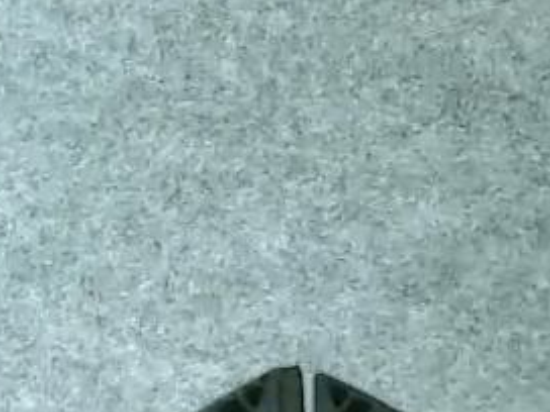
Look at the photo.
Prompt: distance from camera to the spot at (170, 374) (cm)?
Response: The spot at (170, 374) is at a depth of 28.7 cm.

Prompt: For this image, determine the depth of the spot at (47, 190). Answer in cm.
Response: The z-distance from the camera to the spot at (47, 190) is 30.7 cm.

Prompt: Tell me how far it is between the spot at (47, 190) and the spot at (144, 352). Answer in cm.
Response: Taking depth into account, the spot at (47, 190) and the spot at (144, 352) are 6.3 cm apart.

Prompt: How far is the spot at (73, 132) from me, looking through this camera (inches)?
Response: The spot at (73, 132) sits 12.0 in from the camera.

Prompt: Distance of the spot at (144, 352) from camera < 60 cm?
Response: Yes

